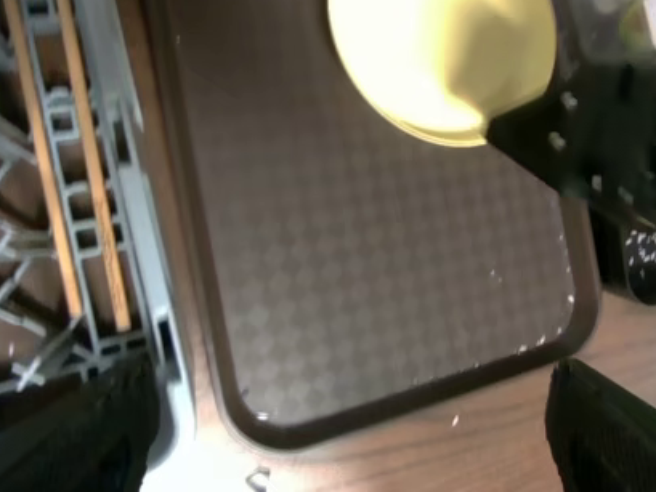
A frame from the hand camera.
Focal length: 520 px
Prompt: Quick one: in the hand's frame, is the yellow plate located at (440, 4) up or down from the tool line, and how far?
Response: 36 mm up

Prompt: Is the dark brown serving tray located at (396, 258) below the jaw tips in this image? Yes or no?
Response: No

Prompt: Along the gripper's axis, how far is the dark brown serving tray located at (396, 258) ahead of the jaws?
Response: 241 mm

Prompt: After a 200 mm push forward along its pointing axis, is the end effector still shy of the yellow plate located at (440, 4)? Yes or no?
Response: Yes

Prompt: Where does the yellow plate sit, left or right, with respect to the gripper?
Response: Right

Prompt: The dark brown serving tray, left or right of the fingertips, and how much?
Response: 36 mm to the right

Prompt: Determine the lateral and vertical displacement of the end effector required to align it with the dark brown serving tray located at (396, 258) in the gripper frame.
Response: 36 mm to the right; 123 mm down

